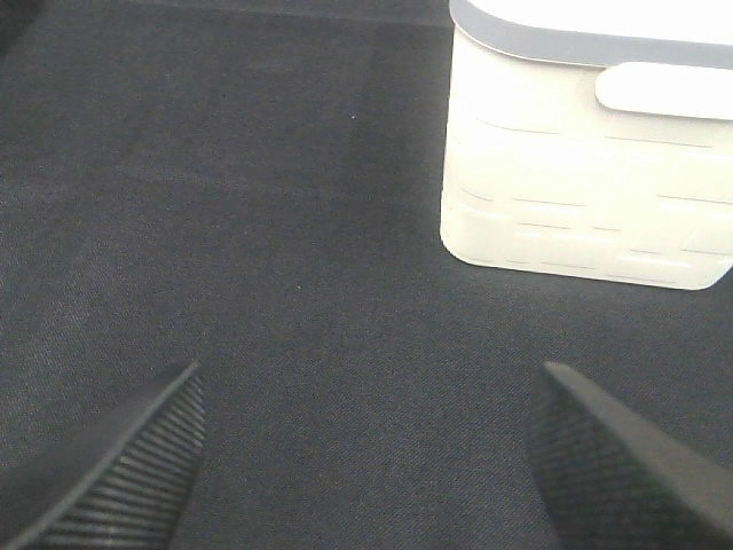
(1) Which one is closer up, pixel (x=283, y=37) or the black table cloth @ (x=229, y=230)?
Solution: The black table cloth @ (x=229, y=230).
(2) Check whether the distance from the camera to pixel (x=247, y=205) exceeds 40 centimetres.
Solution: Yes.
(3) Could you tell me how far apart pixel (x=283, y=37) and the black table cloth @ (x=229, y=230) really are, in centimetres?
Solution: ~29.7 centimetres.
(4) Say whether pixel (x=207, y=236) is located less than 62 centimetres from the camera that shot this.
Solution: Yes.
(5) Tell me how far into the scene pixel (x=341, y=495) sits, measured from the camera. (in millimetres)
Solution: ~340 millimetres.
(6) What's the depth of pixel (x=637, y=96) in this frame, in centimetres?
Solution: ~28.6 centimetres.
